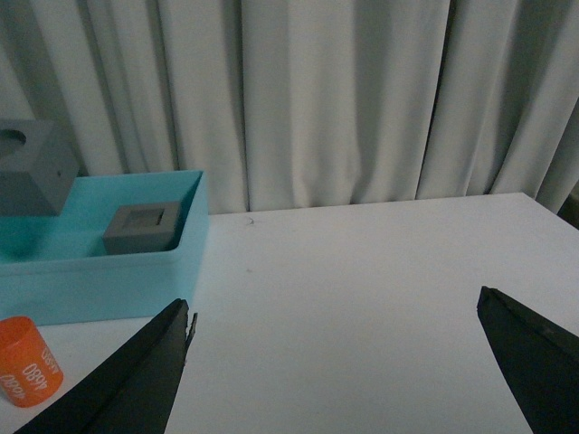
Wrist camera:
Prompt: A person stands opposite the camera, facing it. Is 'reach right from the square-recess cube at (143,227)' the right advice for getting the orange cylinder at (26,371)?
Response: Yes

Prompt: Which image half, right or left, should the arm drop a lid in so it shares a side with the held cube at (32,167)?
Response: Left

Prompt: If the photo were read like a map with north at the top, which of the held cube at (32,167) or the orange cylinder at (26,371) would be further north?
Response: The held cube

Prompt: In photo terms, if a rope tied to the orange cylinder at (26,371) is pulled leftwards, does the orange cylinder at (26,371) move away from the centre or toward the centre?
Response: Away from the centre

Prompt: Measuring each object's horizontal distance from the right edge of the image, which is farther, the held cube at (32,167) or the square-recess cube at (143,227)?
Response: The held cube

